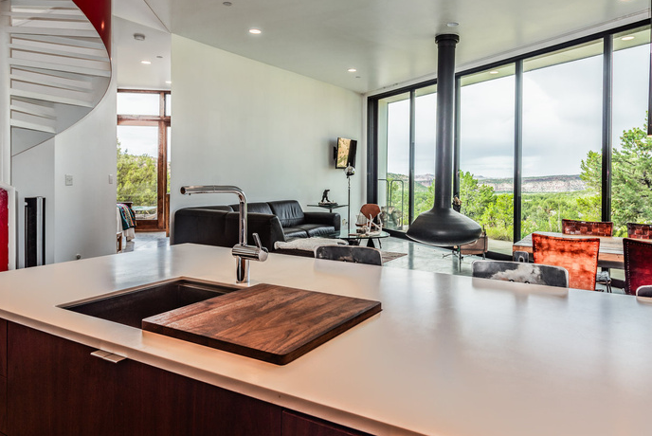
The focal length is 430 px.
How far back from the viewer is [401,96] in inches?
309

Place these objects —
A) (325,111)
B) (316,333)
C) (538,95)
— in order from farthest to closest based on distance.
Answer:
(325,111) → (538,95) → (316,333)

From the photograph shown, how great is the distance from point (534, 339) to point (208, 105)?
5534 mm

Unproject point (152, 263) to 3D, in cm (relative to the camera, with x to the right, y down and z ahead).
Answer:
(-74, 19, 194)

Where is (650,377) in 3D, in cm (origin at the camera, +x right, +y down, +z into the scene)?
(61, 29, 78)

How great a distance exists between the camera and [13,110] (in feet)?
11.7

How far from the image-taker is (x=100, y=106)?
5.18m

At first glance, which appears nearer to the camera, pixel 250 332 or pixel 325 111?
pixel 250 332

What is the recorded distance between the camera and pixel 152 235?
29.4ft

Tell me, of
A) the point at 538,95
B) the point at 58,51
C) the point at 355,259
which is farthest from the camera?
the point at 538,95

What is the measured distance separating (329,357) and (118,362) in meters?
0.48

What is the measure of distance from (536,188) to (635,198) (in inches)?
45.8

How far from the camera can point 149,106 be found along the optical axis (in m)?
8.89

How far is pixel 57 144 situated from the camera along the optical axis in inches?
186

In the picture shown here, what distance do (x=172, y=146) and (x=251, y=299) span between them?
14.9 feet

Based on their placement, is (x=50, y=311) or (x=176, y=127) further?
(x=176, y=127)

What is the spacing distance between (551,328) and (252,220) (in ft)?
13.8

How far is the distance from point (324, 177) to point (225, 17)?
149 inches

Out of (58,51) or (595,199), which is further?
(595,199)

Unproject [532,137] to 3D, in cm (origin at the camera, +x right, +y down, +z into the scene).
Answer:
(264, -103, 517)

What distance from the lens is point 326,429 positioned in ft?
2.41

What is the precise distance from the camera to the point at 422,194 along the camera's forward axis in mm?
7443

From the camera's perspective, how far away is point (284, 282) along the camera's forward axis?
1.56 m
